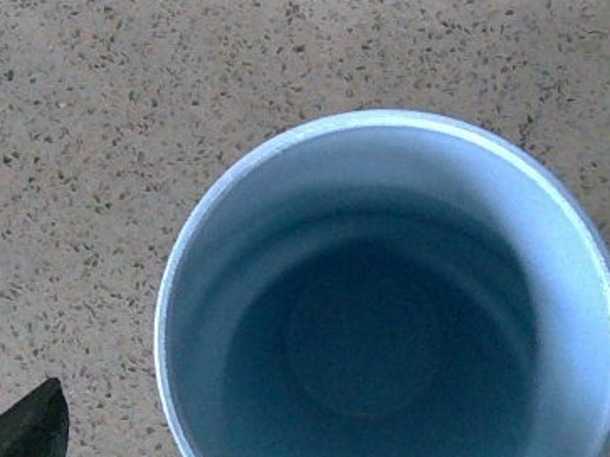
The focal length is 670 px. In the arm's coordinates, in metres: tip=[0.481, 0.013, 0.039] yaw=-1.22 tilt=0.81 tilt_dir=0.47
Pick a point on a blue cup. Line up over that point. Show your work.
Blue cup: at (394, 330)
Going straight down, the gripper lands at: (341, 429)
Gap right in the picture ≈ 0.016 m
Gap up in the picture ≈ 0.030 m
Picture right, in the arm's axes = (cos(yaw), sin(yaw)) = (cos(-1.22), sin(-1.22)) = (0.344, -0.939)
Picture up, in the arm's axes = (-sin(yaw), cos(yaw)) = (0.939, 0.344)
Move = gap right × picture right + gap up × picture up = 0.016 × (0.344, -0.939) + 0.030 × (0.939, 0.344) = (0.034, -0.005) m
Goal = tip + move = (0.481, 0.013) + (0.034, -0.005) = (0.515, 0.008) m
Distance to move = √(0.034² + (-0.005)²) = 0.034 m
Lined up before the move (within 0.02 m)? 0.034 ≥ 0.02, so no
